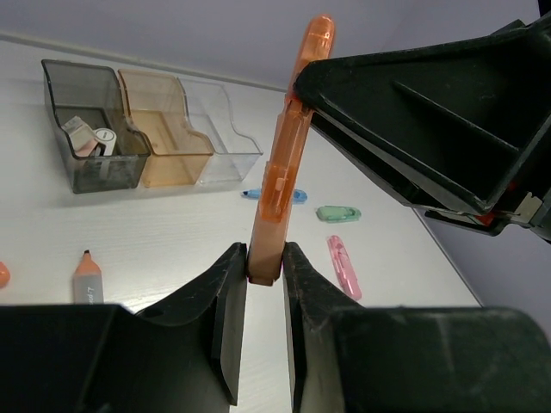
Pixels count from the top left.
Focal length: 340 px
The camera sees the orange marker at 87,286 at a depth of 12.3 inches.
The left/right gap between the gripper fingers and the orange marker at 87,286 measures 6.8 inches left.
